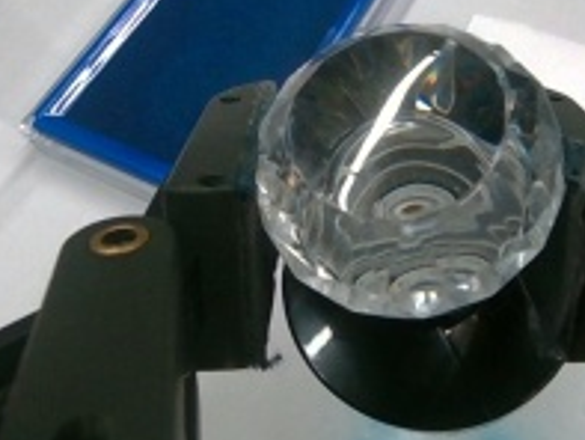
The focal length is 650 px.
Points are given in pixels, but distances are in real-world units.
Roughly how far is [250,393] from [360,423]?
0.107 ft

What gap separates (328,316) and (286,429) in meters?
0.093

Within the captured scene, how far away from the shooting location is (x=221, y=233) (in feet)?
0.273

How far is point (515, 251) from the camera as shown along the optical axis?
83mm

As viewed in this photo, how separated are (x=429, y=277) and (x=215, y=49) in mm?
165

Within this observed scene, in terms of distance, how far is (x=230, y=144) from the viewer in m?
0.091

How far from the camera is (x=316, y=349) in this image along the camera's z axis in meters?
0.103

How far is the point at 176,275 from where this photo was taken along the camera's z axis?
0.076 meters

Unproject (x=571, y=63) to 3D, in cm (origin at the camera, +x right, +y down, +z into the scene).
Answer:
(10.0, -5.6, 22.0)

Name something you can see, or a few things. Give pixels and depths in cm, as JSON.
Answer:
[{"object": "stamp", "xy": [408, 165], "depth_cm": 9.3}]

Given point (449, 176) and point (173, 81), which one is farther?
point (173, 81)

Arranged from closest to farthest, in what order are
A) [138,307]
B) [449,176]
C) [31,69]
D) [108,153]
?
[138,307], [449,176], [108,153], [31,69]

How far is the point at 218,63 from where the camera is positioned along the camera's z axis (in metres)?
0.225

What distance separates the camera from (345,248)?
85 millimetres

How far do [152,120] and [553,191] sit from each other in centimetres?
16.1

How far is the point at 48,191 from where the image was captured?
0.231 metres

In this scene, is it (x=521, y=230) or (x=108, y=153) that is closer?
(x=521, y=230)

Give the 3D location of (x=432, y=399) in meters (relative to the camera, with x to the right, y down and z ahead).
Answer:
(0.021, 0.027, 0.097)
